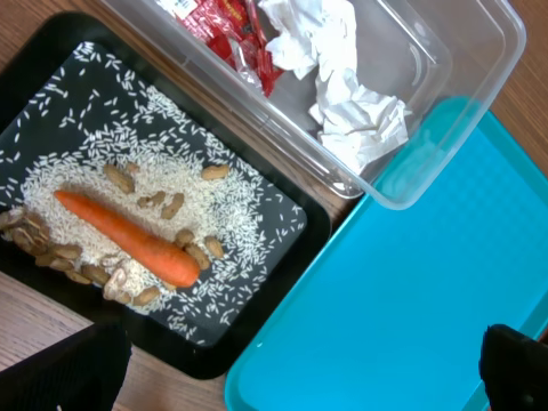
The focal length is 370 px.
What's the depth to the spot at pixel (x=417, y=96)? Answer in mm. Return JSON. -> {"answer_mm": 370}
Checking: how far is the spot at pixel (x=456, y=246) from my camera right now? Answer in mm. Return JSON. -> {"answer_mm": 405}
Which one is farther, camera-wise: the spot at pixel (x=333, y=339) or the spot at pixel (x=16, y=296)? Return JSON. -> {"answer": "spot at pixel (x=333, y=339)"}
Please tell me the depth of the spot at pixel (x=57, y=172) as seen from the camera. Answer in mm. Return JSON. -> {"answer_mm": 316}
